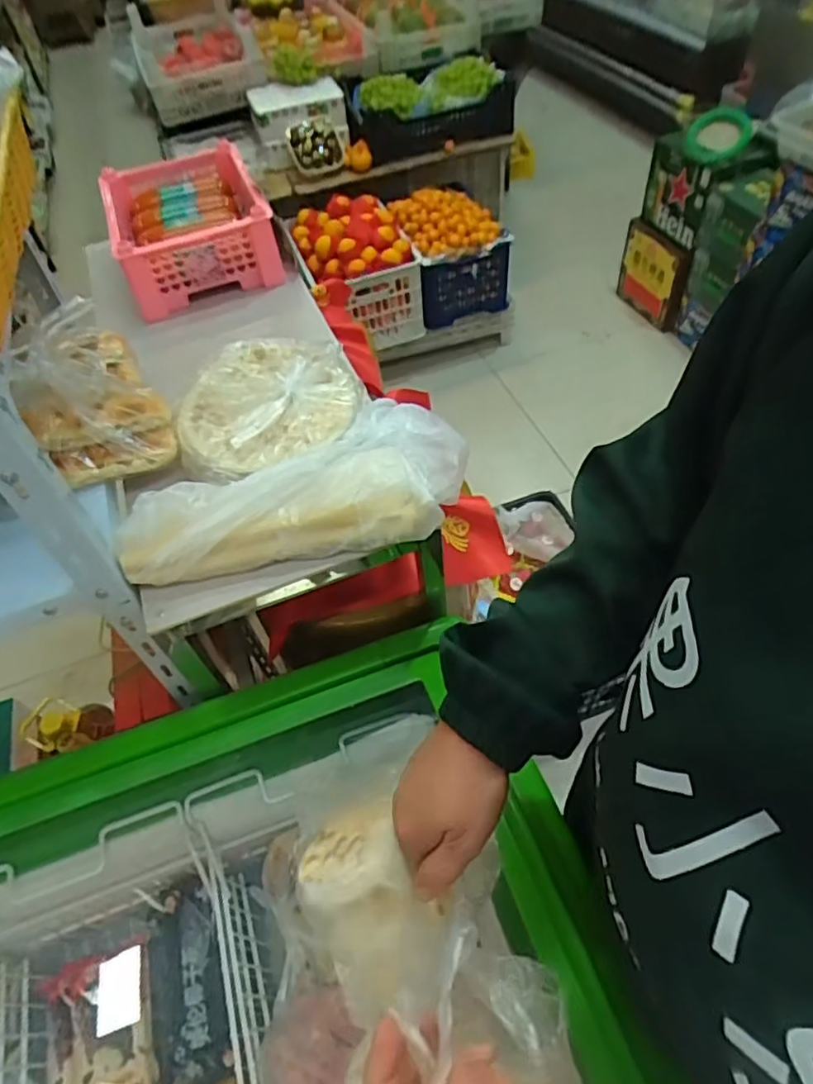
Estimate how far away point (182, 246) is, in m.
0.87
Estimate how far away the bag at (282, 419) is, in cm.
68.7
